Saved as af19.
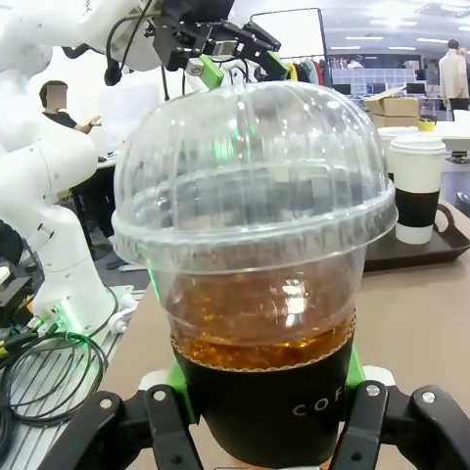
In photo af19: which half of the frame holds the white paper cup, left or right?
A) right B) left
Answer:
A
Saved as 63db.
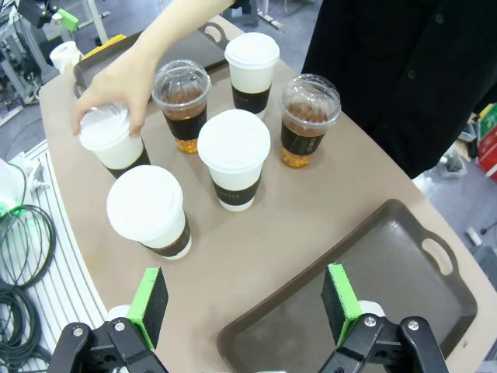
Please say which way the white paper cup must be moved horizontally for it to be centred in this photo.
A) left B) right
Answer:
B
